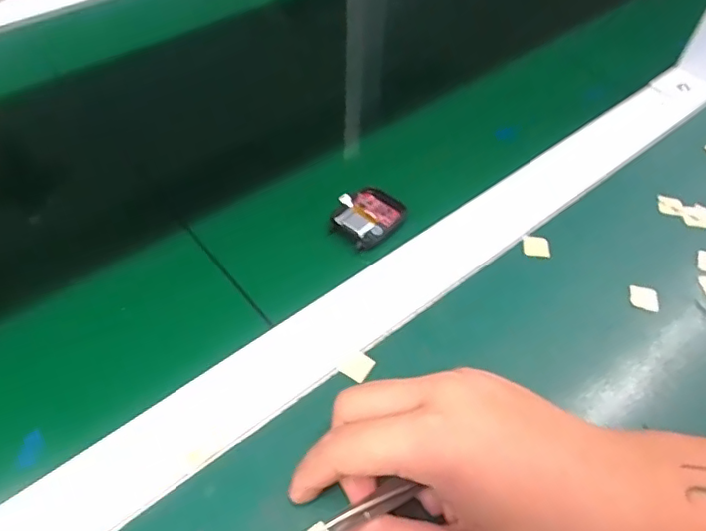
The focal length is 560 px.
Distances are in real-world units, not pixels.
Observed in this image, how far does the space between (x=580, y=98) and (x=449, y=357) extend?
0.34m

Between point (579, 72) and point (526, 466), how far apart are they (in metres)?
0.42

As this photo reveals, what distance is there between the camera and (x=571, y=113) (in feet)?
1.80

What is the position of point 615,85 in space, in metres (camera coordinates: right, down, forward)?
(0.236, -0.161, 0.499)

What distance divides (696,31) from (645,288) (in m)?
0.26

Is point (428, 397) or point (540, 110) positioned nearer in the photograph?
point (428, 397)

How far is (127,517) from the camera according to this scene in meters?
0.25

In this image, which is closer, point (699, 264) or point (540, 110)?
point (699, 264)

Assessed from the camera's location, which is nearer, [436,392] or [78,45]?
[436,392]

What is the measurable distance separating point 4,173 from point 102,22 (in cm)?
57.0

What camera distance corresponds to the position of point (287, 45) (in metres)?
1.09

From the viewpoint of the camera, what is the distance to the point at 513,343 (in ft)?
1.06

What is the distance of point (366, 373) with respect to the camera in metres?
0.30

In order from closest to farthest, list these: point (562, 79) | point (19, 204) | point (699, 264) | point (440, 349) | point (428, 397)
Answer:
point (428, 397) → point (440, 349) → point (699, 264) → point (562, 79) → point (19, 204)

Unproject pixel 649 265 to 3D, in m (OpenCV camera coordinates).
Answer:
(0.187, 0.000, 0.351)

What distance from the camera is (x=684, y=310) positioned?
1.098 feet

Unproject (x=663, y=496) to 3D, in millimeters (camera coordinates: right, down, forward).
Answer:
(114, 85, 205)

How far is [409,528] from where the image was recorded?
222 mm

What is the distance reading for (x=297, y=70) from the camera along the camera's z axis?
3.669ft

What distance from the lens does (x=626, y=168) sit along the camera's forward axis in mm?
408

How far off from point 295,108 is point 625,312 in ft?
3.09

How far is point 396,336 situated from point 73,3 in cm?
48.2

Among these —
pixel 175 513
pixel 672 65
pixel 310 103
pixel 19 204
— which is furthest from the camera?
pixel 310 103
